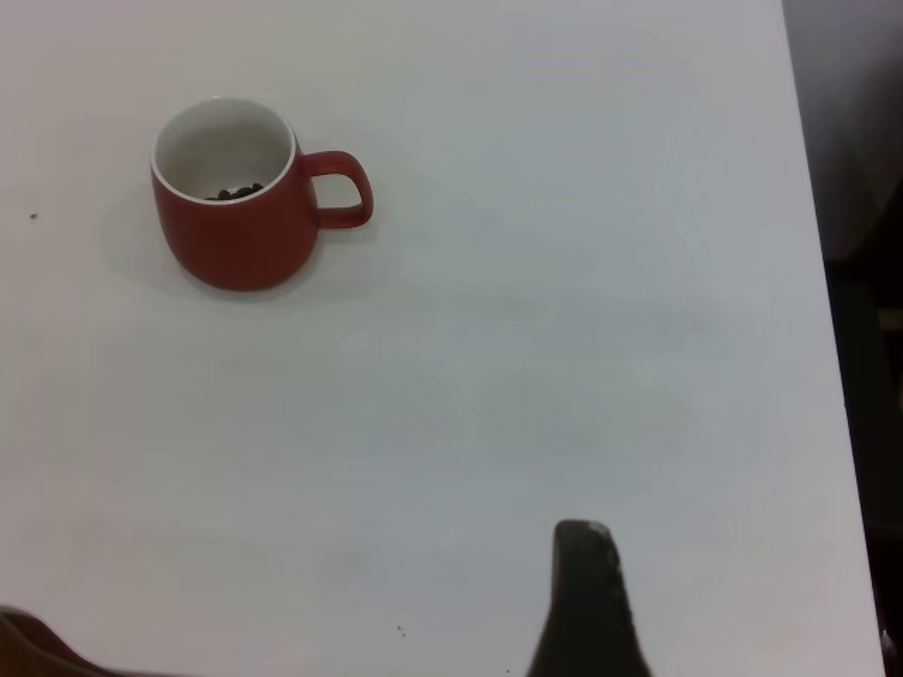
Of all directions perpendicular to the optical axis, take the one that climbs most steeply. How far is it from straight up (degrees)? 62
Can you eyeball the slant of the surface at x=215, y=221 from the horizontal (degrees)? 87
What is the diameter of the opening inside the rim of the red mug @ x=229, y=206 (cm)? 7
